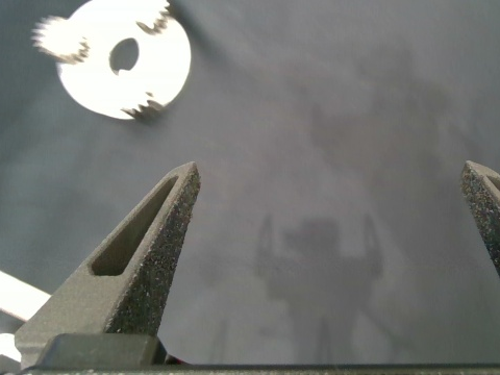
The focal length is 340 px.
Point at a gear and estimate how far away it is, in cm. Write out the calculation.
Position in the image: (58, 38)
Opposite edges: (53, 56), (71, 21)
Apparent span = √((71 - 53)² + (56 - 21)²) = 39 px
True span ≈ 4.6 cm
Depth = focal length · true span / apparent span = 340 · 4.6 / 39 = 40.1 cm
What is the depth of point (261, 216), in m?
0.37
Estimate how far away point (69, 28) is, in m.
0.38
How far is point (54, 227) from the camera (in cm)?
37.7
